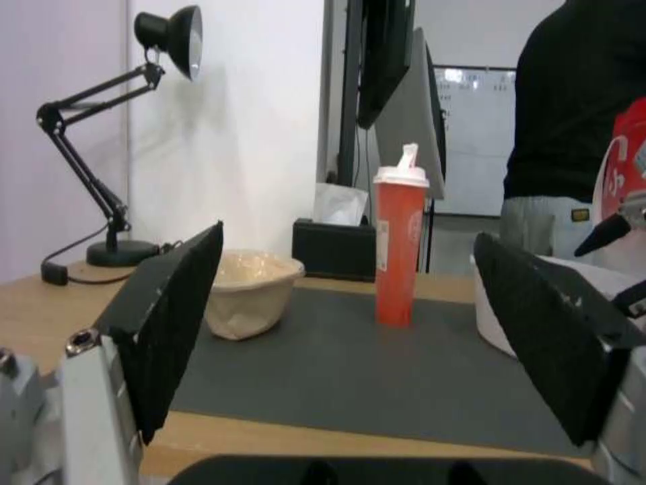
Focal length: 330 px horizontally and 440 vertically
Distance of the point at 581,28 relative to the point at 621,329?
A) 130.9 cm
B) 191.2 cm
A
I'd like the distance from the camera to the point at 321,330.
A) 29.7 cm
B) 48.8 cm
B
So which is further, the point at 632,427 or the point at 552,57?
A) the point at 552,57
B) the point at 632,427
A
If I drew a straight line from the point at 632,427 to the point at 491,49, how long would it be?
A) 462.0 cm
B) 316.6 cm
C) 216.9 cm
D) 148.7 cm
B
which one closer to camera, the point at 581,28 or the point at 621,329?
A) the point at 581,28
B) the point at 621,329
B
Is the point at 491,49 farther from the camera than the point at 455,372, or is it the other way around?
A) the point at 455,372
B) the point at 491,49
B
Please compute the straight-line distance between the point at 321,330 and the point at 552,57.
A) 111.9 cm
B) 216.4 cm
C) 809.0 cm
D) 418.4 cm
A
